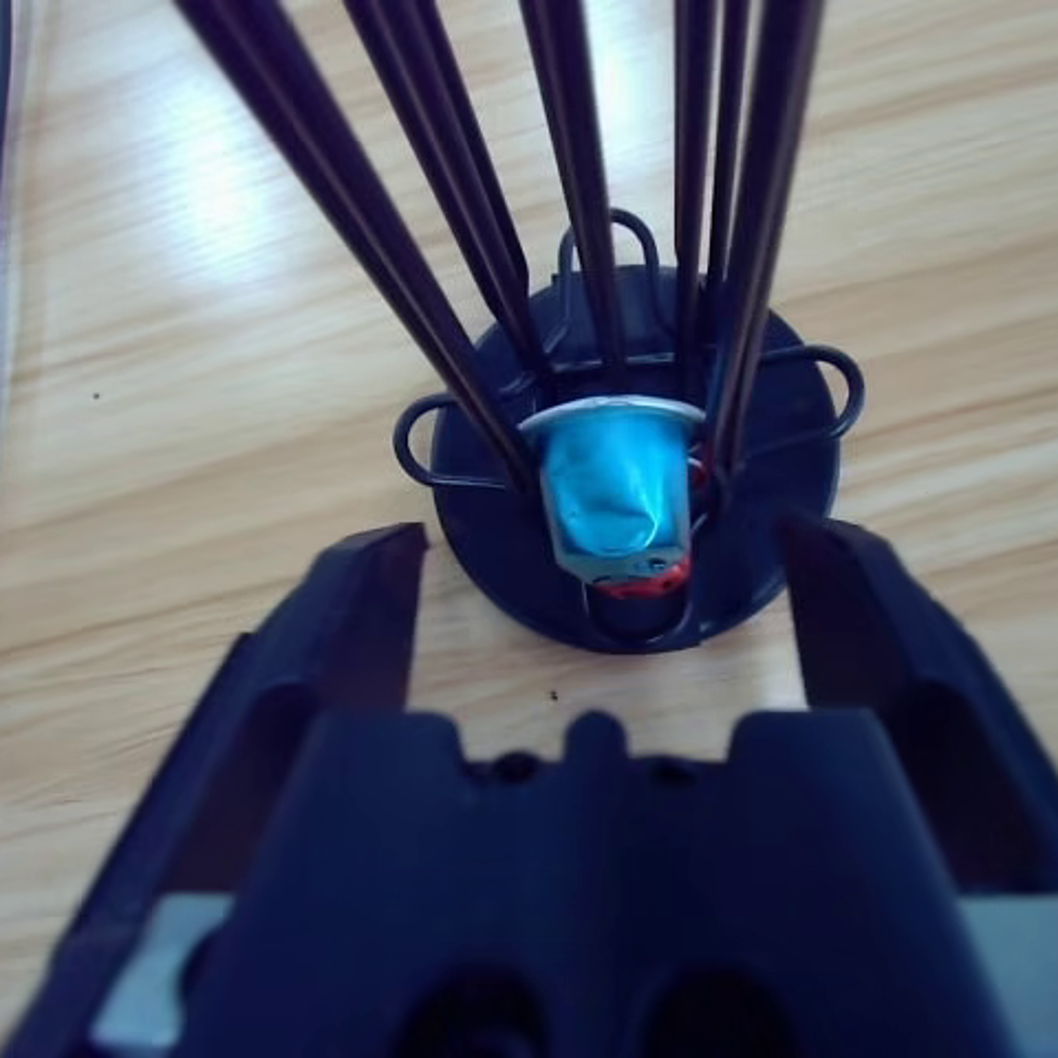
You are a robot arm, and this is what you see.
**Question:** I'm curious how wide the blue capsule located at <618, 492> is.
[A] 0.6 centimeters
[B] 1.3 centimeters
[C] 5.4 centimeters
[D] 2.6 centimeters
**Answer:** [D] 2.6 centimeters

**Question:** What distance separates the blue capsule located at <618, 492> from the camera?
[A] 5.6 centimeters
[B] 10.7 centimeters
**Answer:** [B] 10.7 centimeters

